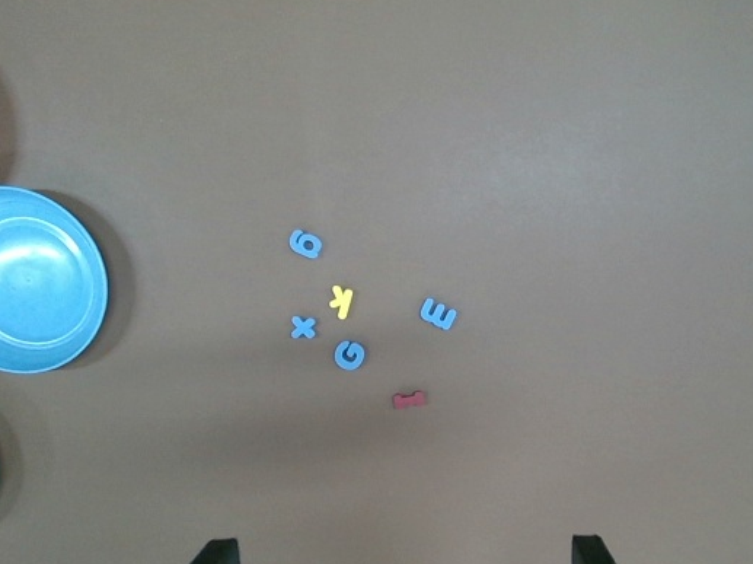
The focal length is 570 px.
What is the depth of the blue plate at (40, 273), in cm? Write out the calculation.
Real size ≈ 18.7 cm
Edge pixels: (40, 196), (40, 370)
Size in the image = 370 − 196 = 174 px
Distance = focal length × real size ÷ size in the image = 570 × 18.7 ÷ 174 = 61.3 cm
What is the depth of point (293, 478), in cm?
65.8
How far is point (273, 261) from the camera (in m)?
0.61
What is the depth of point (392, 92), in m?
0.58
